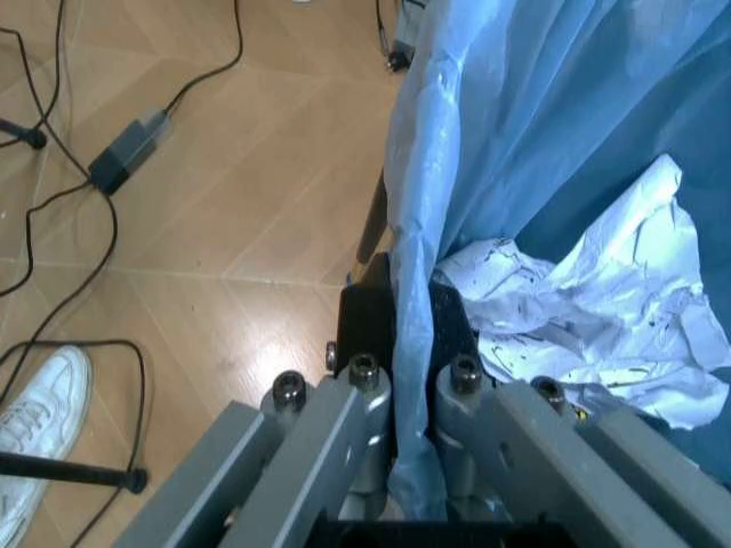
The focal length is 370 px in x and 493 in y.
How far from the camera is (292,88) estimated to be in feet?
2.86

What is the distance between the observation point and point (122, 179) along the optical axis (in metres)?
0.77

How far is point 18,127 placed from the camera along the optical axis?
2.352 ft

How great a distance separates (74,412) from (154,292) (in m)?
0.20

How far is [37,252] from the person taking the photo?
0.72 metres

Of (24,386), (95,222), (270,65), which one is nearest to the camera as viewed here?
(24,386)

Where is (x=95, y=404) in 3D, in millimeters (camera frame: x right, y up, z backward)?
(-502, -183, -678)

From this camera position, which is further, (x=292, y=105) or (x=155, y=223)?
(x=292, y=105)

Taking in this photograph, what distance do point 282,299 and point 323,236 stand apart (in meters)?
0.14

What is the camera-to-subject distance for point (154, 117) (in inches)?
31.30

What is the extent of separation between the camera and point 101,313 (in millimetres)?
713

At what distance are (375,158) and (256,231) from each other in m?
0.30

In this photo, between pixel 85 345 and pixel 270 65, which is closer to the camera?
pixel 85 345

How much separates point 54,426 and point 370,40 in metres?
0.89

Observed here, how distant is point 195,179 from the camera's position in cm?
79.5

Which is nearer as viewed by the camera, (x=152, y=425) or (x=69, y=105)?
(x=152, y=425)

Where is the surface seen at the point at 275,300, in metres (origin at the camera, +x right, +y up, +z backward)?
(-0.184, -0.042, -0.761)

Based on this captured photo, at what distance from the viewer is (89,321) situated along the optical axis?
0.71 m

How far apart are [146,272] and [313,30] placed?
57.5cm

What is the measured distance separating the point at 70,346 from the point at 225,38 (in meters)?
0.60

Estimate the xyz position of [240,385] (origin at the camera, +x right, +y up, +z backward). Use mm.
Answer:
(-243, -163, -718)

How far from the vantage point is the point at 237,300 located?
751 mm

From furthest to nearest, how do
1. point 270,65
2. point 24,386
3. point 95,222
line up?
point 270,65, point 95,222, point 24,386
